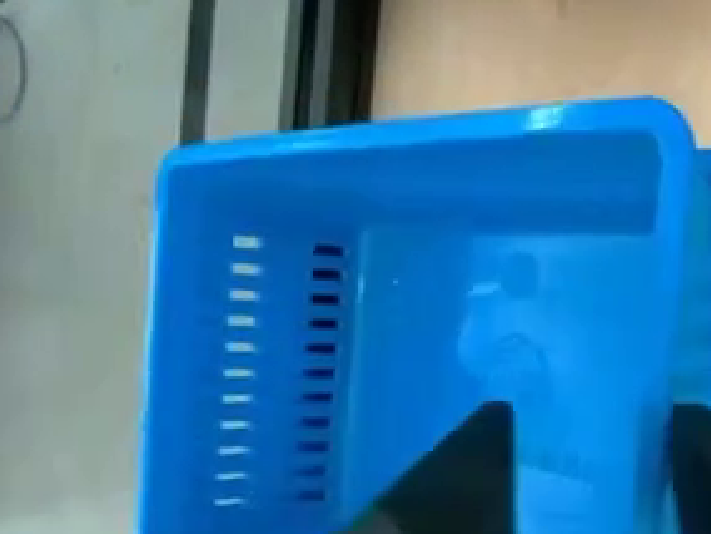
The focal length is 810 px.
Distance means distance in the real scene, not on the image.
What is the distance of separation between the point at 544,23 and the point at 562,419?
108 millimetres

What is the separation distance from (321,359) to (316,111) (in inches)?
2.86

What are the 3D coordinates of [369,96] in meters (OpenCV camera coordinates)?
(0.005, -0.052, 0.257)

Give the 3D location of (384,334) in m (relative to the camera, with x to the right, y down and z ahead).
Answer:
(0.009, 0.019, 0.233)

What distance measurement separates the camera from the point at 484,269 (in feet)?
0.694

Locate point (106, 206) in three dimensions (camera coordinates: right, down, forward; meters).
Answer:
(-0.492, -0.119, 1.785)

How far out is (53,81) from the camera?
1.926 m

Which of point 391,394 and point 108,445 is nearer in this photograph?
point 391,394

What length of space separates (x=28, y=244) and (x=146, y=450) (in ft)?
6.139

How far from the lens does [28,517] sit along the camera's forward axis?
6.278 feet

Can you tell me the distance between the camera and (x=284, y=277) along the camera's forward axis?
227 mm

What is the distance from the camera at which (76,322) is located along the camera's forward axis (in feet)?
6.020

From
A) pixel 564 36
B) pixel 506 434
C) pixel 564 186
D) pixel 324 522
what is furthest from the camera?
pixel 324 522

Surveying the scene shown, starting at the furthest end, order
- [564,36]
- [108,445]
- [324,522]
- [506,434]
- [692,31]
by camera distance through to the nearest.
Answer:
1. [108,445]
2. [324,522]
3. [564,36]
4. [692,31]
5. [506,434]

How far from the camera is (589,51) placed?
21.1 cm

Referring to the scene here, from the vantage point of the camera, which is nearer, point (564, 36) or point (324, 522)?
point (564, 36)

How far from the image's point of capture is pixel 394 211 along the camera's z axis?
0.210 metres

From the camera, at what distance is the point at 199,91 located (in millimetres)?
1623

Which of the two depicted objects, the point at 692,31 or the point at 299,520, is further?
the point at 299,520

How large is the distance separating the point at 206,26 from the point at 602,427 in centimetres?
154.9

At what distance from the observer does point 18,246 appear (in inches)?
78.00

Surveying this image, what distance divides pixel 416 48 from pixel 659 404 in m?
0.171

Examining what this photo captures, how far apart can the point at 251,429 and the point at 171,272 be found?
4.9cm
